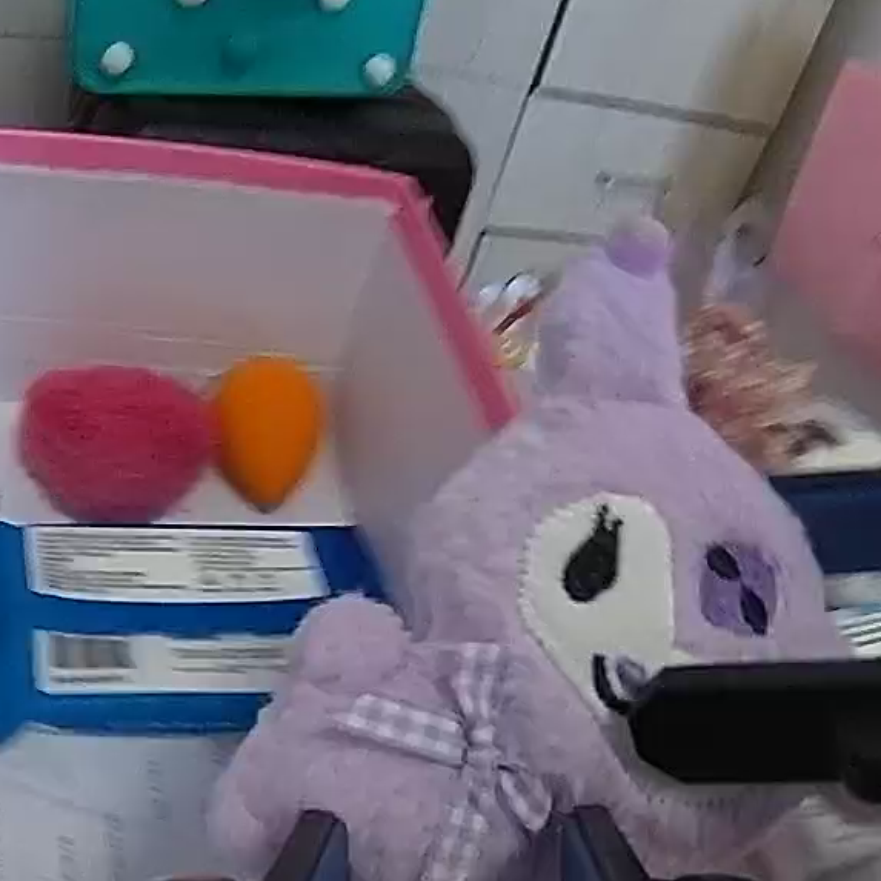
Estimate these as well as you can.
Prompt: If they were exactly equal in size, which would fill more of the frame: the purple plush or the blue packet at pixel x=88, y=626?
Response: The purple plush.

Prompt: If this photo were rotated 180 degrees, would the purple plush end up left of centre?
Response: Yes.

Prompt: Where should a robot be, right or left of the purple plush, to pull it away from the side edge of the picture it's nearest?
Response: Left.

Prompt: Imagine walking toward the camera from a point far beyond both objects along its line of sight. Which would you reach first, the blue packet at pixel x=88, y=626 or the purple plush?
Response: The blue packet.

Prompt: If you stood behind the camera looking the way it points, which hand would be on the side of the red fuzzy ball: left or right?
Response: Left.

Prompt: If y grows downward from the top of the photo, does the blue packet at pixel x=88, y=626 have a smaller y than the red fuzzy ball?
Response: No.

